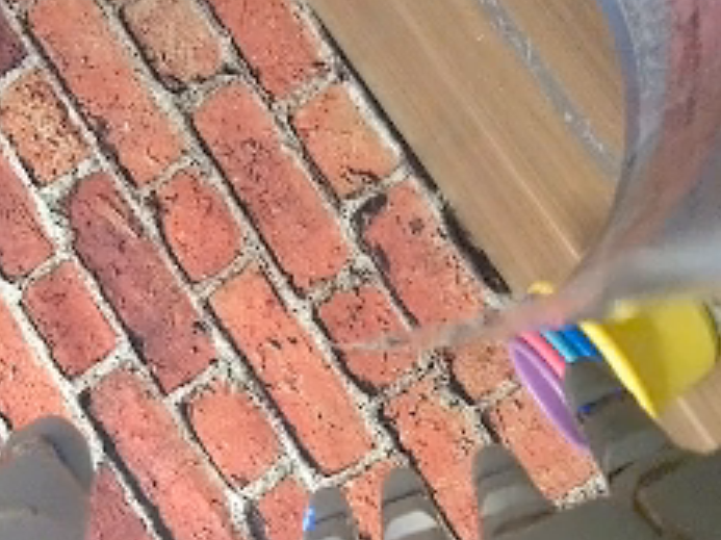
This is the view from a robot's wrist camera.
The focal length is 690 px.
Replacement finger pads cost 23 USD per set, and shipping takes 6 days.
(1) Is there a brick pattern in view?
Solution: Yes, there is.
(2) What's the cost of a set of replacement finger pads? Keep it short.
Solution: 23 USD per set
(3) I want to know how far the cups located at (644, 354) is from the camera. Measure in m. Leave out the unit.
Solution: 0.327
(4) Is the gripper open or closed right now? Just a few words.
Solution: It looks open.
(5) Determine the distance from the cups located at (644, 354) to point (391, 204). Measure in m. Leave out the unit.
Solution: 0.299
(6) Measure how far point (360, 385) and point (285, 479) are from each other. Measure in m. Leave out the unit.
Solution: 0.097
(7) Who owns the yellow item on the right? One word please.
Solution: Unknown
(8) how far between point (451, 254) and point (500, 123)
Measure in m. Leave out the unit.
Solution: 0.199
